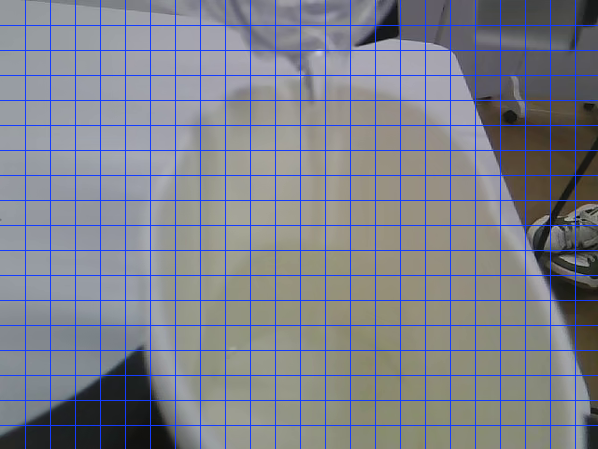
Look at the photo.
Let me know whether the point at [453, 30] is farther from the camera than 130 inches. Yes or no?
no
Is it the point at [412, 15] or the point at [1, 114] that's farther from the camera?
the point at [412, 15]
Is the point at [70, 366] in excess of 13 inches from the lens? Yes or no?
no
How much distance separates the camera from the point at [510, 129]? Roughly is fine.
~64 inches
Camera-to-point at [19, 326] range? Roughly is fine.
~8 inches
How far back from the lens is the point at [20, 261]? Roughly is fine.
~9 inches
